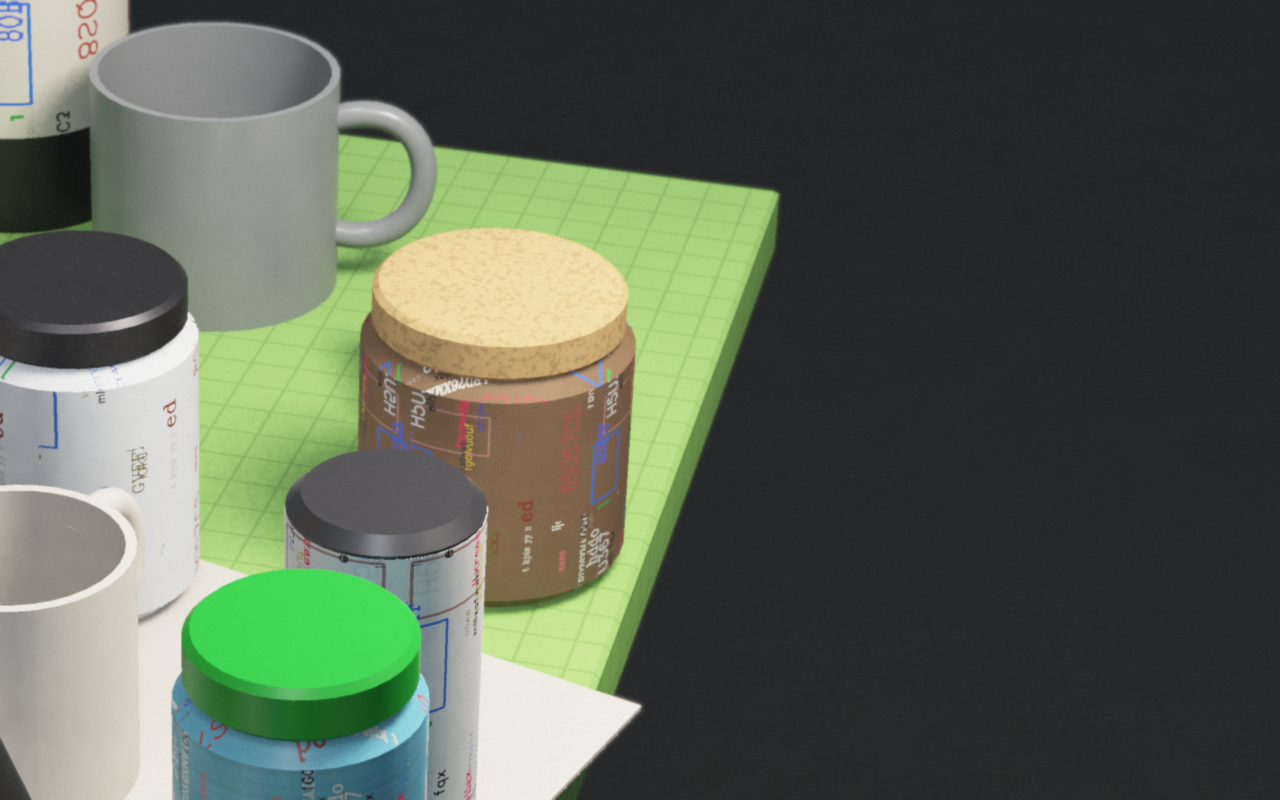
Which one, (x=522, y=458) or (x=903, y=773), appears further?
(x=903, y=773)

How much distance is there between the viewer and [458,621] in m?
0.91

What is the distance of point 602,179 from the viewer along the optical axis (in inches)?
55.47

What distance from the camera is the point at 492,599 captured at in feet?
3.64

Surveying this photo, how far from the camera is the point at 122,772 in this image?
100.8cm

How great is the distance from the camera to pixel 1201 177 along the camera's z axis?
11.551 ft

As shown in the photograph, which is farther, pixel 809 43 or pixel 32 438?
pixel 809 43

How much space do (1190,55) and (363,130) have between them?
36.78 inches

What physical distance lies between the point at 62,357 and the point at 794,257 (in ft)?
7.52

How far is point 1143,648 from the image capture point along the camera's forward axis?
2.73 metres

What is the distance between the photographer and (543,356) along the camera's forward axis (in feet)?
3.53

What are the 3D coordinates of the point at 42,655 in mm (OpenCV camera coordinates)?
(-166, 71, 967)

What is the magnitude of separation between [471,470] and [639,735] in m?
1.51

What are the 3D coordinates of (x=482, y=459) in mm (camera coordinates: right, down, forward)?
(-49, 19, 1086)

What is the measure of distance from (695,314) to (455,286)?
222mm

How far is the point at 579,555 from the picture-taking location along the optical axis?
1116mm

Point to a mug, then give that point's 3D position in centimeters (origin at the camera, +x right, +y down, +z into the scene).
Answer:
(239, 171), at (-14.3, -8.2, 124.5)

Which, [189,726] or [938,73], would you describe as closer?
[189,726]
